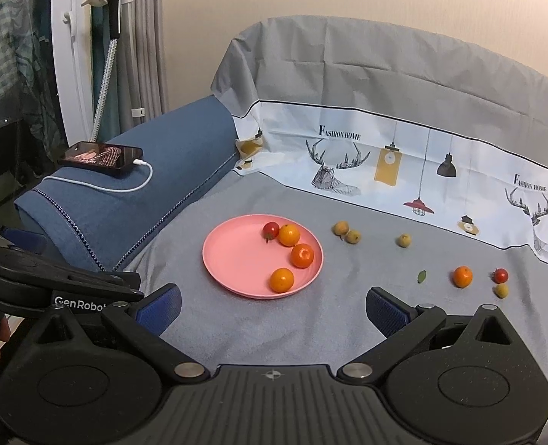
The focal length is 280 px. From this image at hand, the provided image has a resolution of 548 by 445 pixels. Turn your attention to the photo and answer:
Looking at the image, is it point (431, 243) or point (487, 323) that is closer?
point (487, 323)

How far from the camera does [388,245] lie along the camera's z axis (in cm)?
53.1

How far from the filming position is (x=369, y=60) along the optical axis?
642 millimetres

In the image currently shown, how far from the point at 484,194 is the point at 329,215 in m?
0.461

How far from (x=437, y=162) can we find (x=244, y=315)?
0.639 m

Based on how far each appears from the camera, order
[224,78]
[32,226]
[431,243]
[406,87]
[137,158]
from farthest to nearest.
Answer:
[224,78] > [406,87] > [431,243] > [137,158] > [32,226]

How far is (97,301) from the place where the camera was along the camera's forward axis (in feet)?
0.419

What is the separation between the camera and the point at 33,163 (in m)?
1.563

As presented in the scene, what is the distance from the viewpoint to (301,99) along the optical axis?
736 millimetres

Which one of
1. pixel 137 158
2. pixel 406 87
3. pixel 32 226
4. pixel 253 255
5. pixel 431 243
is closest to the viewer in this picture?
pixel 32 226

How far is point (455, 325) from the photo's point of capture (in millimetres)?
75

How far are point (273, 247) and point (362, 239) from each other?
180 mm

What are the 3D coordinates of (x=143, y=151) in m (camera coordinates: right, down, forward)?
(-0.241, -0.130, 0.479)

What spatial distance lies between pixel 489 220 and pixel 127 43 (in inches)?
46.09

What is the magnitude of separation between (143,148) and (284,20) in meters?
0.558

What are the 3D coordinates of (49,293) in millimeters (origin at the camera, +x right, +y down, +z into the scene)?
(-101, 32, 96)

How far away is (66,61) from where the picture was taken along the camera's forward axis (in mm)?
773

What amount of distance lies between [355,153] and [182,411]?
767 mm

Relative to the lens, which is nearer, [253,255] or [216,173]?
[253,255]

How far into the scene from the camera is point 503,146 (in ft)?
1.950

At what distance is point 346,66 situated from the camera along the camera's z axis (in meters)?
0.667

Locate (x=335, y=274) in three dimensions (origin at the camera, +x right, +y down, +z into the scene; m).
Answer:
(0.103, 0.087, 0.468)

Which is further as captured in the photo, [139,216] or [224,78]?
[224,78]
